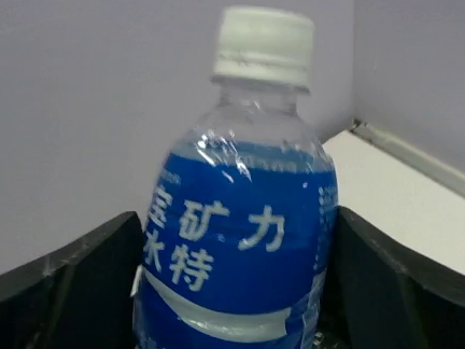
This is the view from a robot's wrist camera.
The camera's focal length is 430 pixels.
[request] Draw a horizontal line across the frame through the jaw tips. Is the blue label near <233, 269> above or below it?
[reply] Below
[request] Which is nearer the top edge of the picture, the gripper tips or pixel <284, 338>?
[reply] The gripper tips
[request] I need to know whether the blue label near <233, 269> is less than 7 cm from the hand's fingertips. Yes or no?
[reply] Yes
